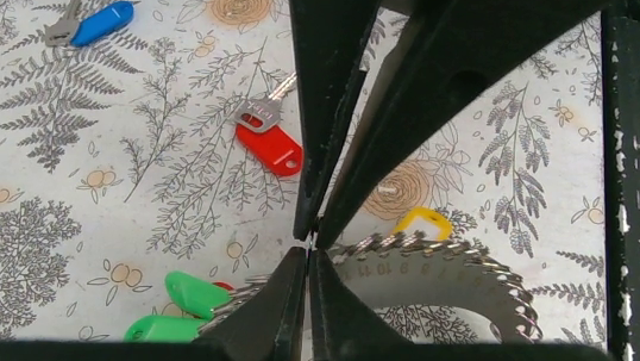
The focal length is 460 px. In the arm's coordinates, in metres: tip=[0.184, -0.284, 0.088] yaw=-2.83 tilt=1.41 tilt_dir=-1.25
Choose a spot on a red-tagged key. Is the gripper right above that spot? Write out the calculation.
Red-tagged key: pixel (273, 147)
Going straight down, the gripper lands at: (316, 320)
Offset right in the picture ≈ -0.024 m
Offset up in the picture ≈ 0.094 m
Picture right, in the arm's axes = (cos(yaw), sin(yaw)) = (cos(-2.83), sin(-2.83)) = (-0.952, -0.307)
Picture up, in the arm's axes = (-sin(yaw), cos(yaw)) = (0.307, -0.952)
Move = offset right * picture right + offset up * picture up = -0.024 * (-0.952, -0.307) + 0.094 * (0.307, -0.952) = (0.052, -0.082) m
Goal = tip + move = (0.184, -0.284) + (0.052, -0.082) = (0.236, -0.366) m
Length of the move = sqrt(0.052^2 + (-0.082)^2) = 0.097 m
Lined up (within 0.02 m)? 0.097 >= 0.02, so no
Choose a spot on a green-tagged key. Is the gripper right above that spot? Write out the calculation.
Green-tagged key: pixel (196, 296)
Going straight down, the gripper lands at: (316, 320)
Offset right in the picture ≈ -0.053 m
Offset up in the picture ≈ 0.006 m
Picture right, in the arm's axes = (cos(yaw), sin(yaw)) = (cos(-2.83), sin(-2.83)) = (-0.952, -0.307)
Picture up, in the arm's axes = (-sin(yaw), cos(yaw)) = (0.307, -0.952)
Move = offset right * picture right + offset up * picture up = -0.053 * (-0.952, -0.307) + 0.006 * (0.307, -0.952) = (0.052, 0.011) m
Goal = tip + move = (0.184, -0.284) + (0.052, 0.011) = (0.236, -0.273) m
Length of the move = sqrt(0.052^2 + 0.011^2) = 0.053 m
Lined up (within 0.02 m)? 0.053 >= 0.02, so no
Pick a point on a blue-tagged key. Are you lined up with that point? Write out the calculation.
Blue-tagged key: pixel (117, 16)
Going straight down, the gripper lands at: (316, 320)
Offset right in the picture ≈ -0.135 m
Offset up in the picture ≈ 0.202 m
Picture right, in the arm's axes = (cos(yaw), sin(yaw)) = (cos(-2.83), sin(-2.83)) = (-0.952, -0.307)
Picture up, in the arm's axes = (-sin(yaw), cos(yaw)) = (0.307, -0.952)
Move = offset right * picture right + offset up * picture up = -0.135 * (-0.952, -0.307) + 0.202 * (0.307, -0.952) = (0.191, -0.151) m
Goal = tip + move = (0.184, -0.284) + (0.191, -0.151) = (0.375, -0.435) m
Length of the move = sqrt(0.191^2 + (-0.151)^2) = 0.243 m
Lined up (within 0.02 m)? 0.243 >= 0.02, so no
